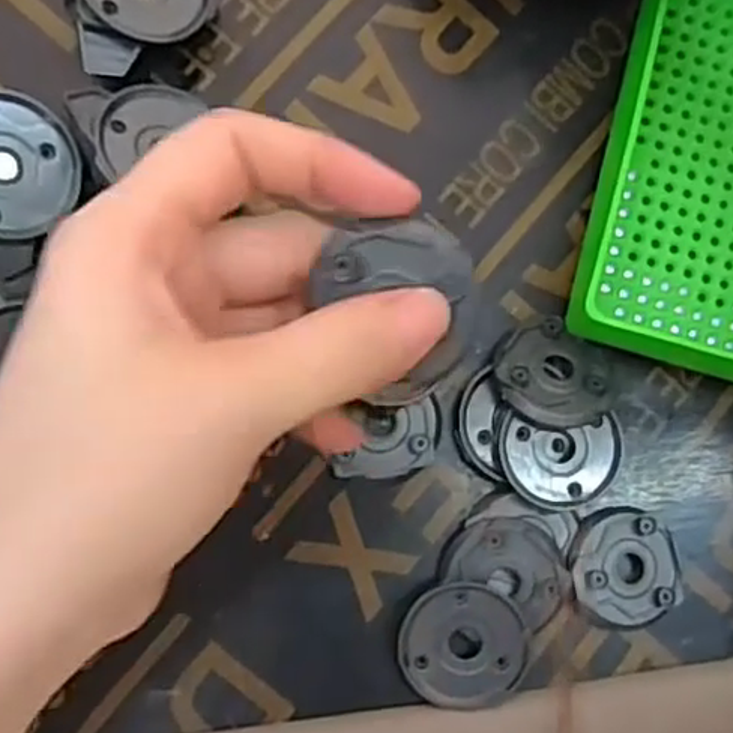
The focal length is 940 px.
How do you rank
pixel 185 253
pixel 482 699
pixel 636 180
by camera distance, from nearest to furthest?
pixel 185 253
pixel 482 699
pixel 636 180

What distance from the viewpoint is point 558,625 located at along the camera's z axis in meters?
0.313

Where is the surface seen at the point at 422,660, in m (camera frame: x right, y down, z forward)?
(0.019, 0.098, 0.304)

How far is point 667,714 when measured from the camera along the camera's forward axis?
0.308 m

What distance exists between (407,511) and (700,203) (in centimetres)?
15.1

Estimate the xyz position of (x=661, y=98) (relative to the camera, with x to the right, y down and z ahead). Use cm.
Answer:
(10.7, -9.5, 33.6)

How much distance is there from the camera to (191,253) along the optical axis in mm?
215

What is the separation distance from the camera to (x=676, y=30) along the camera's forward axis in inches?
13.35

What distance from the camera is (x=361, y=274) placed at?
0.741 feet

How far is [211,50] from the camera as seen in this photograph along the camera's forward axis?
13.34 inches

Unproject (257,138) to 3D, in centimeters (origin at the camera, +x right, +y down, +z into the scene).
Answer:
(-2.3, -4.9, 21.5)

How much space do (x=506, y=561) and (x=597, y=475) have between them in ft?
0.140

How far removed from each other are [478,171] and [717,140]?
87 millimetres

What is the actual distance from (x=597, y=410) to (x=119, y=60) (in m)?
0.189

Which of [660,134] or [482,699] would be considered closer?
[482,699]

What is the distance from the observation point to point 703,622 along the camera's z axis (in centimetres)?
31.6

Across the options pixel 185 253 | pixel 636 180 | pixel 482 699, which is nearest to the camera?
pixel 185 253

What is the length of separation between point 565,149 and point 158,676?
22.9 centimetres

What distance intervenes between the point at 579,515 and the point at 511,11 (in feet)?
0.602

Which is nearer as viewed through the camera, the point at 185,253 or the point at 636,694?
the point at 185,253

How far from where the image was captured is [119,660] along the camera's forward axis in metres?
0.302

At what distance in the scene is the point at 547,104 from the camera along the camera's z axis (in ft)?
1.131
